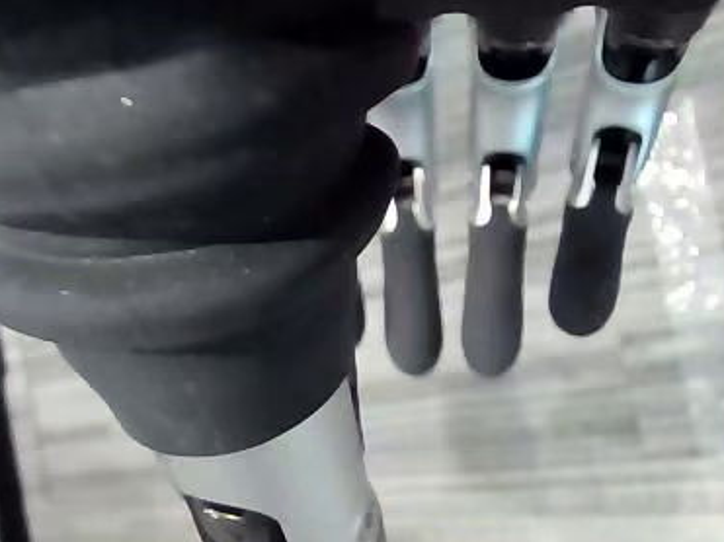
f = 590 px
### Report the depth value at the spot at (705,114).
Somewhere near 492mm.

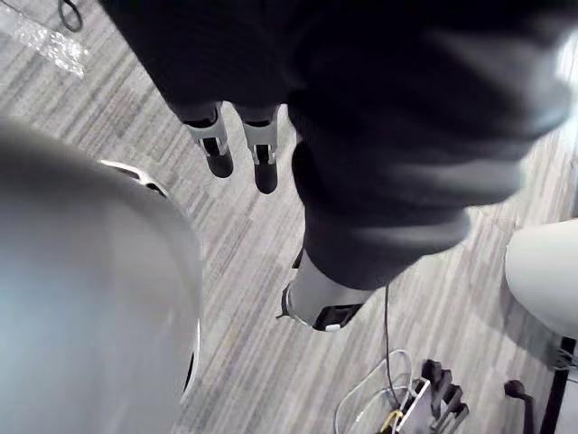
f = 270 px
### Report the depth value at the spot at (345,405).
Somewhere near 762mm.

